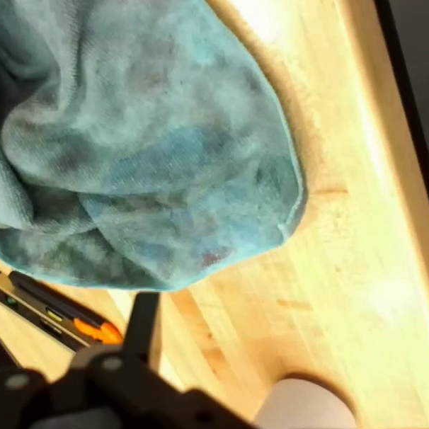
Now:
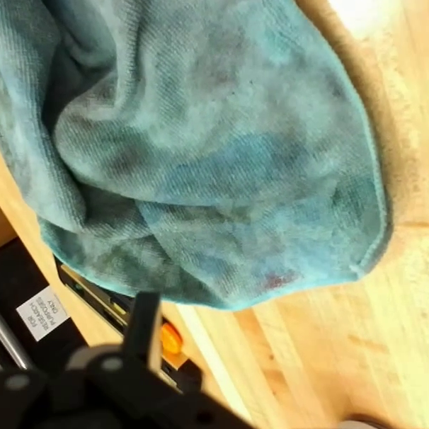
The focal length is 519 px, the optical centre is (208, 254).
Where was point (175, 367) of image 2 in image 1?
hidden
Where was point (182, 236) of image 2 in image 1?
[124, 227]
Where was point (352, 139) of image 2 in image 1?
[268, 124]
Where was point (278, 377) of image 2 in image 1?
[217, 354]
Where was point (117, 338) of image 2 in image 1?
[53, 349]
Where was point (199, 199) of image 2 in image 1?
[142, 187]
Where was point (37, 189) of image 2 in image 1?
out of view
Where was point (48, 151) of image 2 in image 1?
out of view
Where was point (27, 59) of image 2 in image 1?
out of view
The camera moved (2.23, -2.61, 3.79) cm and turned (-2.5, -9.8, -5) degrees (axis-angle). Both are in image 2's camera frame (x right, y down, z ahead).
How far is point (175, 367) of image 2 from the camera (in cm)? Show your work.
In image 1: hidden, so can't triangulate
Depth by eye ≈ 50.9 cm
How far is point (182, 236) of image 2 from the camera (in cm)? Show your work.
In image 1: (124, 227)
Lens distortion: small
With the camera's turn undone = (124, 227) rotated by (2.5, 9.8, 5) degrees = (217, 201)
Parallax in x = 217 − 182 = 35 px
Pixels from centre = 217 − 208 = 9 px
Depth = (focal length × move right − pixels from centre × move ahead) ÷ parallax = (519 × 2.23 − 9 × 3.79) ÷ 35 = (1157.37 − 34.11) ÷ 35 = 1123.26 ÷ 35 = 32.1 cm
